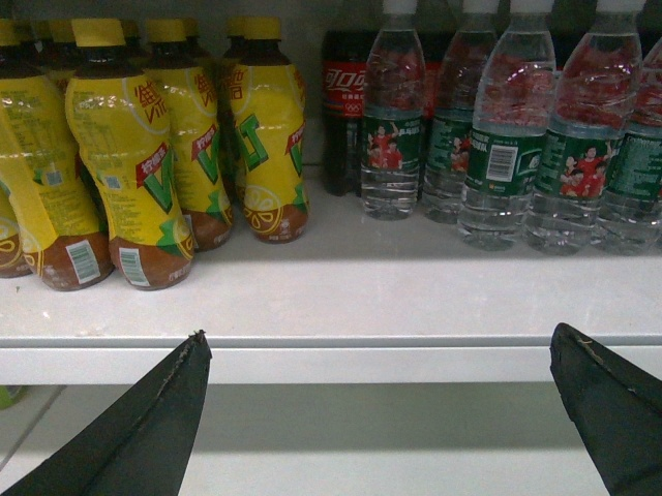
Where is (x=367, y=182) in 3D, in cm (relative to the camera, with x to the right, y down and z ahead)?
(3.0, -8.7, 47.1)

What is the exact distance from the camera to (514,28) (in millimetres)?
340

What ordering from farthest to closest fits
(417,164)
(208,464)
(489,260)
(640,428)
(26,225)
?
(208,464), (417,164), (489,260), (26,225), (640,428)

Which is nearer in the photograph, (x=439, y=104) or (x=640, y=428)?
(x=640, y=428)

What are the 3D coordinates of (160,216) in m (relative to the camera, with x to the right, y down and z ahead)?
(-0.144, -0.035, 0.333)

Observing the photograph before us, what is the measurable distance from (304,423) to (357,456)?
8.3 cm

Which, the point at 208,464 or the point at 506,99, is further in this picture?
the point at 208,464

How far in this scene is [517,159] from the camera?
36.7cm

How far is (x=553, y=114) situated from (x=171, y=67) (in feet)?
1.067

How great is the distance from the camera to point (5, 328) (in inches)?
12.44

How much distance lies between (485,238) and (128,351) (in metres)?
0.333

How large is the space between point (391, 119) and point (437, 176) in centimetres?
8.4

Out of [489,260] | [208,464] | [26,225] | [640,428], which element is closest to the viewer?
[640,428]

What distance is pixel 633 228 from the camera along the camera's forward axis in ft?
1.297

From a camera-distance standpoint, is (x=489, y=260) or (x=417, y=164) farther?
(x=417, y=164)

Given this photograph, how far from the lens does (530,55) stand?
0.341 meters

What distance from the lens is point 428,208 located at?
0.484 m

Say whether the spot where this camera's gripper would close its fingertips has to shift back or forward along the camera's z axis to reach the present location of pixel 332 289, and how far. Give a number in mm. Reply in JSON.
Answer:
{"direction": "forward", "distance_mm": 265}

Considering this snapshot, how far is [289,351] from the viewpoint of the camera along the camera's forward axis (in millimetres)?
308

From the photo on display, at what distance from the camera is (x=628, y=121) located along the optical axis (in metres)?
0.354

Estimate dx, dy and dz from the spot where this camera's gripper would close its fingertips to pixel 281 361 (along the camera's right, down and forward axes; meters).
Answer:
(-0.053, 0.054, 0.211)

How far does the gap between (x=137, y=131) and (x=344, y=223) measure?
243mm

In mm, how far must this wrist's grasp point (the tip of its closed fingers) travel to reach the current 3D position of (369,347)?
216

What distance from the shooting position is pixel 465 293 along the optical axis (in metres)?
0.360

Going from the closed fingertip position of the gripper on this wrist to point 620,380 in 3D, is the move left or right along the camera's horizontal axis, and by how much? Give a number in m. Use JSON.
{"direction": "right", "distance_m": 0.044}

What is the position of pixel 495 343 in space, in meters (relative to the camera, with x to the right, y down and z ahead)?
(0.118, 0.064, 0.315)

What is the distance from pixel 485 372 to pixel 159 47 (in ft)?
1.218
